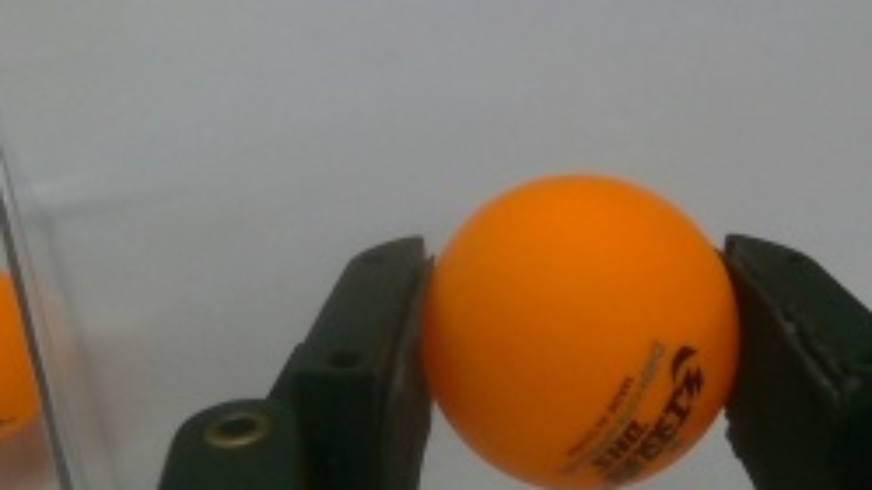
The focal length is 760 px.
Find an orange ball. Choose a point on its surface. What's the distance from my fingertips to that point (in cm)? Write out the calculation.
Where the fingertips would meet: at (566, 302), depth ~ 11.4 cm
Orange ball: at (579, 309), depth ~ 6.9 cm
Forward = object depth - fingertip depth = 6.9 - 11.4 = -4.5 cm
Right of the fingertips ~ -0.2 cm
Down from the fingertips ~ -0.2 cm
Total distance = sqrt(forward**2 + right**2 + down**2) = sqrt((-4.5)**2 + (-0.2)**2 + (-0.2)**2) = 4.5 cm
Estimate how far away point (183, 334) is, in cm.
20.7
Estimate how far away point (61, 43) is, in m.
0.27
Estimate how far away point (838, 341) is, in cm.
7.1
